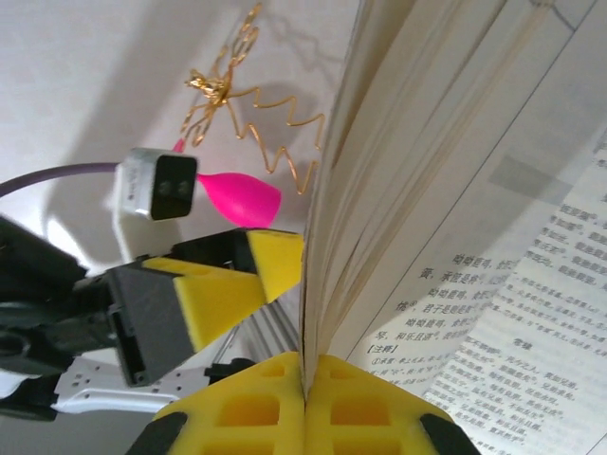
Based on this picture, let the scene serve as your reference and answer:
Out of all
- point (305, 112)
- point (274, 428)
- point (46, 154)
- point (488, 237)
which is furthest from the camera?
point (305, 112)

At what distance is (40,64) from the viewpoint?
0.55 m

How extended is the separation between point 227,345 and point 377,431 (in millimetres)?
817

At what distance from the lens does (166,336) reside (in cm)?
17.0

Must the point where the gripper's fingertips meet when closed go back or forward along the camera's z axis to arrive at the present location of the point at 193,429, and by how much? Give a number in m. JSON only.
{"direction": "back", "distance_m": 0.035}

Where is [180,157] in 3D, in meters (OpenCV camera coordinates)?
(-0.079, -0.047, 0.239)

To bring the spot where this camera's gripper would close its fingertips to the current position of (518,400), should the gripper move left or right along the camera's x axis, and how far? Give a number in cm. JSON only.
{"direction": "right", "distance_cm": 10.4}

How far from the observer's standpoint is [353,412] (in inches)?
2.81

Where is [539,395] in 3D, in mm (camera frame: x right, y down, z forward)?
(114, 80, 178)

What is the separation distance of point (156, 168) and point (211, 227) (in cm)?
52.1

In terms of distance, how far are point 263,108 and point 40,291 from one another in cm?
54.3

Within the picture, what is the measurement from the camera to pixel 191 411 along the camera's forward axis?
6.4cm

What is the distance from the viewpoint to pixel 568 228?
0.531ft

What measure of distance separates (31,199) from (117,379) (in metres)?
0.34

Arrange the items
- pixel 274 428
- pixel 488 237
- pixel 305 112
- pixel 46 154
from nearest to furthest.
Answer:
pixel 274 428, pixel 488 237, pixel 46 154, pixel 305 112

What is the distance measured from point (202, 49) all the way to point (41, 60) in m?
0.24

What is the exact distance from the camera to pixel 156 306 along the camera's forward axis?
169 mm

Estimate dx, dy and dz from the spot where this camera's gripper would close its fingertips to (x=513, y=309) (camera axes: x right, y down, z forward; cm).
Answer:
(9.9, 0.1, 8.2)

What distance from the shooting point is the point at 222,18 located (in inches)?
24.32

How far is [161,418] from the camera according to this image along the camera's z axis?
6.3 centimetres

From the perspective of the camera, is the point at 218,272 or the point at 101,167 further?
the point at 101,167

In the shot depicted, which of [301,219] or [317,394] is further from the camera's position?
[301,219]

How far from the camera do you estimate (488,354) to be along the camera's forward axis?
0.593 ft

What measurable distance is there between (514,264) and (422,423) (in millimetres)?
133

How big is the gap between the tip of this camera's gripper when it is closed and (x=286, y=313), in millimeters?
614

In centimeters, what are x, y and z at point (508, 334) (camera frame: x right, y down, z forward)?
(9.8, 5.0, 17.7)

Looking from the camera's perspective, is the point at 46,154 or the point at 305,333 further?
the point at 46,154
